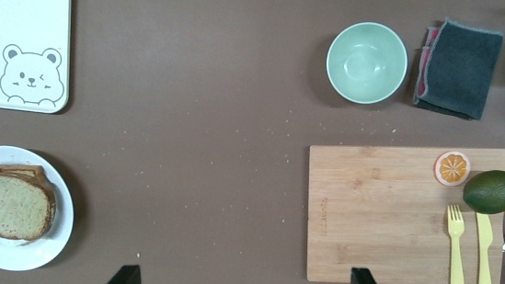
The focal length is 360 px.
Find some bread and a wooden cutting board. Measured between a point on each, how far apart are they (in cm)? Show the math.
Bread: at (16, 199), depth ≈ 58.5 cm
Wooden cutting board: at (377, 199), depth ≈ 59.4 cm
Gap across the image ≈ 60.1 cm
Depth gap = 59.4 - 58.5 = 0.9 cm
Total distance = √(gap across the image² + depth gap²) = √(60.1² + 0.9²) = 60.1 cm
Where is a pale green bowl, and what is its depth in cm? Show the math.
Location: (367, 55)
Edge pixels: (367, 22), (367, 103)
Size in the image = 103 - 22 = 81 px
True size ≈ 12.1 cm
Depth = focal length × true size / size in the image = 360 × 12.1 / 81 = 53.8 cm
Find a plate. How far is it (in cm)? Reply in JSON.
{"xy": [7, 255], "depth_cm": 63.6}
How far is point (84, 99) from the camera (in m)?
0.619
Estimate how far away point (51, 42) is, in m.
0.605
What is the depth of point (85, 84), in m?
0.615
